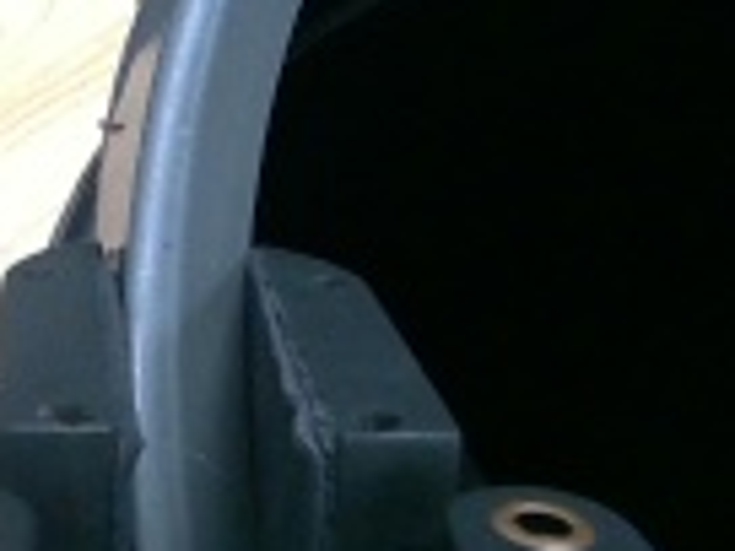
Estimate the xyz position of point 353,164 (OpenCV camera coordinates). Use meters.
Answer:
(-0.003, -0.020, 0.224)

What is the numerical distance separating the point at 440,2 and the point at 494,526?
152mm

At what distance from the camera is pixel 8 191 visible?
0.450 meters

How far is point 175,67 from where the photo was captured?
4.22 inches

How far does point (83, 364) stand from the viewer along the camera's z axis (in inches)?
3.36

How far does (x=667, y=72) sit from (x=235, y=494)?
0.167m

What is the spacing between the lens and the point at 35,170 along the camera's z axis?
459 millimetres

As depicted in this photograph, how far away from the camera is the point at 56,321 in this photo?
92 mm

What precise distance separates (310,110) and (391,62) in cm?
1.7

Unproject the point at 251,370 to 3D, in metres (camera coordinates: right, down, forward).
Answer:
(-0.010, 0.008, 0.099)

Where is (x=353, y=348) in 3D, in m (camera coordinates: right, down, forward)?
(-0.001, 0.006, 0.091)

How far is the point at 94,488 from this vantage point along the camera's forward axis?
7.8cm

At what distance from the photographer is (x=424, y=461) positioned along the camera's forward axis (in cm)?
8.0

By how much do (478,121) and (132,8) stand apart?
31.3 centimetres

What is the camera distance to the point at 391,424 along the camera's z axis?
0.081 m

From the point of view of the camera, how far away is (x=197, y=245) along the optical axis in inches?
4.04
